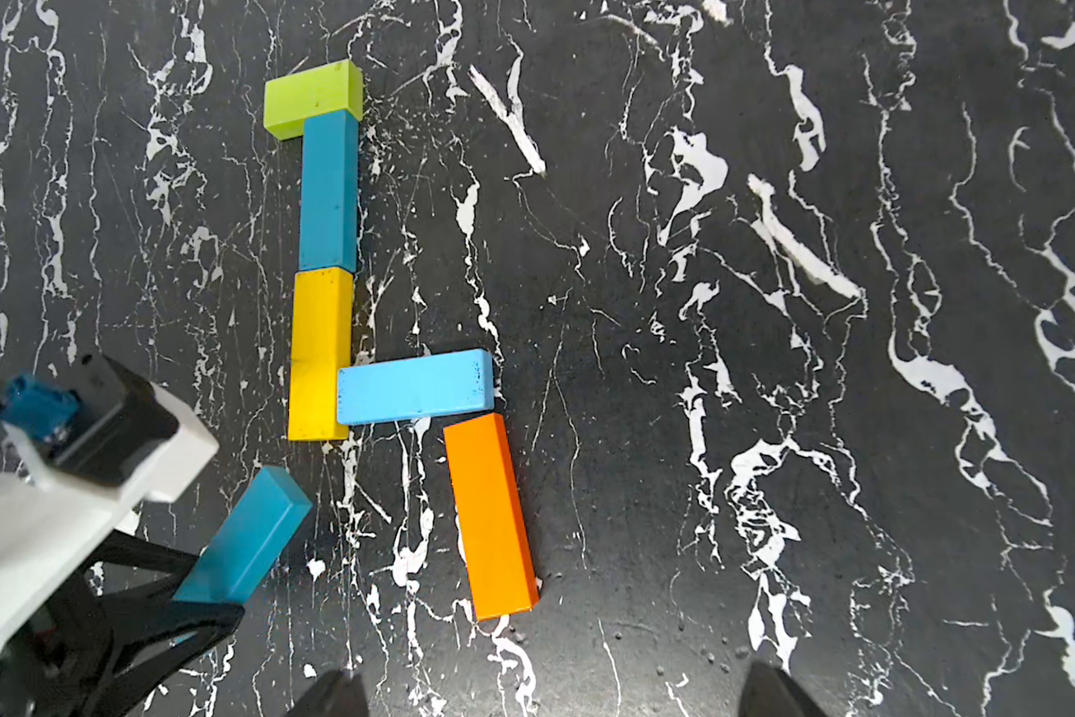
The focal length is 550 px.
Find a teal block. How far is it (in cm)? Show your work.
Position in the image: (328, 191)
Edge pixels: (328, 268), (331, 113)
Size in pixels = √((331 − 328)² + (268 − 113)²) = 155 px
Physical size ≈ 8.8 cm
Depth = focal length × physical size / size in pixels = 550 × 8.8 / 155 = 31.2 cm
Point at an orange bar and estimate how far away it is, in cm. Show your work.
Position in the image: (504, 588)
Edge pixels: (459, 522), (520, 510)
Size in pixels = √((520 − 459)² + (522 − 510)²) = 62 px
Physical size ≈ 3.2 cm
Depth = focal length × physical size / size in pixels = 550 × 3.2 / 62 = 28.4 cm
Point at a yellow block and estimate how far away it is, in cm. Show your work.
Position in the image: (323, 290)
Edge pixels: (317, 440), (324, 269)
Size in pixels = √((324 − 317)² + (440 − 269)²) = 171 px
Physical size ≈ 9.0 cm
Depth = focal length × physical size / size in pixels = 550 × 9.0 / 171 = 28.9 cm
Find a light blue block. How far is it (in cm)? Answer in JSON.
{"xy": [444, 383], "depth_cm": 28.4}
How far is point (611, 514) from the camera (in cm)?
26.7
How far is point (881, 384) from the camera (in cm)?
24.1
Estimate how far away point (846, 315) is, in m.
0.25
